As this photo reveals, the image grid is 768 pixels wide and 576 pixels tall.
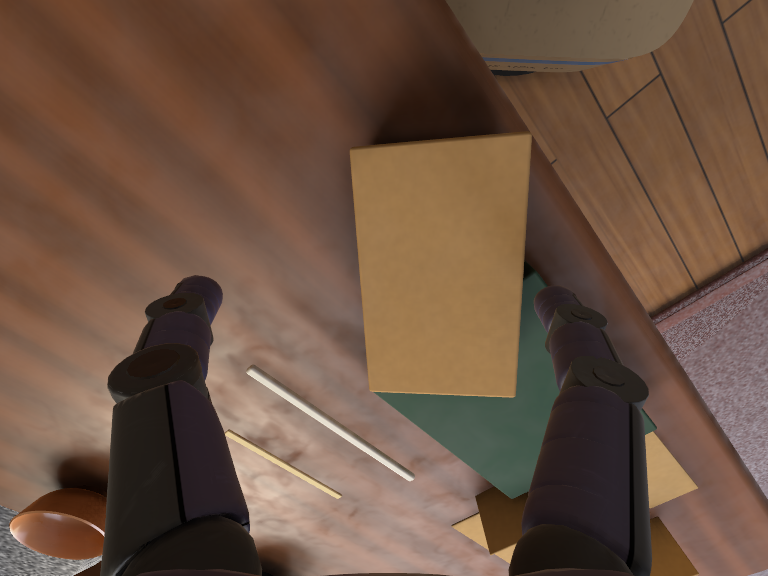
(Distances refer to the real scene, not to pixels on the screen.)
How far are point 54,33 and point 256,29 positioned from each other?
9.4 centimetres

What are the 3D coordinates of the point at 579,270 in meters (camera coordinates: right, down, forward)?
(0.128, -0.011, 0.209)

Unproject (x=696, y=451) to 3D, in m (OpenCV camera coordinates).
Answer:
(0.290, 0.152, 0.296)

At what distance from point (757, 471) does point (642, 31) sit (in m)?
2.00

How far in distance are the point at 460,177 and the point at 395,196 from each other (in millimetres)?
30

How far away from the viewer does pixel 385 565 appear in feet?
1.26

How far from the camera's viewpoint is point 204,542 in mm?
47

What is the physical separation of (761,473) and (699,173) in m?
1.56

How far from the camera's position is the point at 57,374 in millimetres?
242

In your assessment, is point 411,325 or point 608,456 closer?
point 608,456

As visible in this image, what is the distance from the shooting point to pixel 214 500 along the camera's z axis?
2.11 inches

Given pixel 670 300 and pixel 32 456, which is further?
pixel 670 300

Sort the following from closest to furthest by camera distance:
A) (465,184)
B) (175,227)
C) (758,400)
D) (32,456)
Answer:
1. (465,184)
2. (175,227)
3. (32,456)
4. (758,400)

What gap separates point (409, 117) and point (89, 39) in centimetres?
15.5

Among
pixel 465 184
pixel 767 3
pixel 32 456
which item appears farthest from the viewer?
pixel 767 3

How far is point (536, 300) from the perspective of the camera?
135 mm

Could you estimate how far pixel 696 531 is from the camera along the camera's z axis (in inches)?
14.21

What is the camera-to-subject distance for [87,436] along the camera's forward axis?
0.27 meters

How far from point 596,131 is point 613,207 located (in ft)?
0.74

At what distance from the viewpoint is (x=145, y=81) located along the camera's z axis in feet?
0.52

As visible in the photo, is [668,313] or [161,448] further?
[668,313]

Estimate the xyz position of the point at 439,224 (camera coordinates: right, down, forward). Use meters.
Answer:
(0.026, -0.030, 0.150)

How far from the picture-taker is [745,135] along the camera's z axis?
0.83 metres
